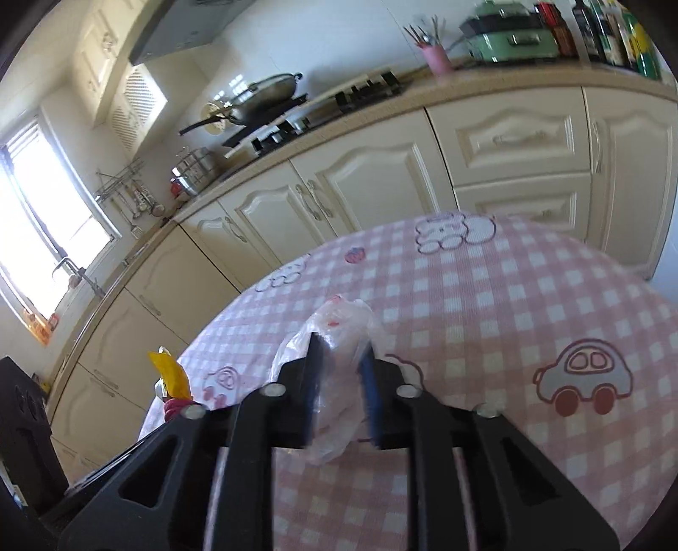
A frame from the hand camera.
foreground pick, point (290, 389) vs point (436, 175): point (290, 389)
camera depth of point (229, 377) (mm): 238
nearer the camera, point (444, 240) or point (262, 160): point (444, 240)
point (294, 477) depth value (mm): 137
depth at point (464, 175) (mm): 556
